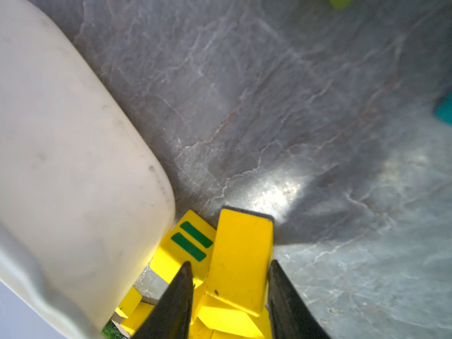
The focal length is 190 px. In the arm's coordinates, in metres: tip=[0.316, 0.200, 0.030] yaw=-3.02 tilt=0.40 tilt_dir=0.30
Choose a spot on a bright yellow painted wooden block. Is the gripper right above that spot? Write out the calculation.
Bright yellow painted wooden block: pixel (243, 246)
Where the gripper would land: (229, 273)
Error right in the picture ≈ 0.005 m
Error up in the picture ≈ 0.015 m
Picture right, in the arm's axes = (cos(yaw), sin(yaw)) = (cos(-3.02), sin(-3.02)) = (-0.993, -0.121)
Picture up, in the arm's axes = (-sin(yaw), cos(yaw)) = (0.121, -0.993)
Move = error right × picture right + error up × picture up = 0.005 × (-0.993, -0.121) + 0.015 × (0.121, -0.993) = (-0.003, -0.015) m
Target = tip + move = (0.316, 0.200) + (-0.003, -0.015) = (0.313, 0.185) m
Length of the move = √((-0.003)² + (-0.015)²) = 0.015 m
Lined up (within 0.02 m)? 0.015 < 0.02, so yes
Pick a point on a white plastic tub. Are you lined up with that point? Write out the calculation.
White plastic tub: pixel (37, 160)
Where the gripper would land: (229, 273)
Error right in the picture ≈ -0.052 m
Error up in the picture ≈ 0.064 m
Picture right, in the arm's axes = (cos(yaw), sin(yaw)) = (cos(-3.02), sin(-3.02)) = (-0.993, -0.121)
Picture up, in the arm's axes = (-sin(yaw), cos(yaw)) = (0.121, -0.993)
Move = error right × picture right + error up × picture up = -0.052 × (-0.993, -0.121) + 0.064 × (0.121, -0.993) = (0.059, -0.057) m
Target = tip + move = (0.316, 0.200) + (0.059, -0.057) = (0.375, 0.143) m
Length of the move = √(0.059² + (-0.057)²) = 0.082 m
Lined up (within 0.02 m)? 0.082 ≥ 0.02, so no
